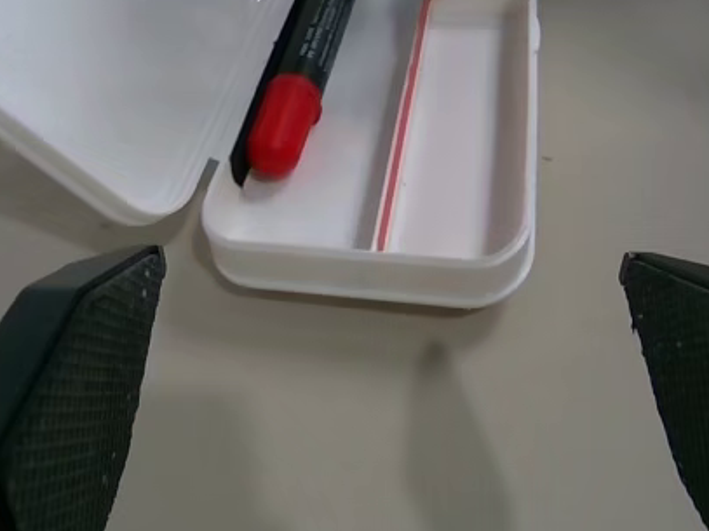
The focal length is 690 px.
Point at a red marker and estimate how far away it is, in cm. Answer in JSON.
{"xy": [290, 110], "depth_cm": 21.1}
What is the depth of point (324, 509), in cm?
15.5
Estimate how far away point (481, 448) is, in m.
0.16
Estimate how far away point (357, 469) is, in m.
0.16
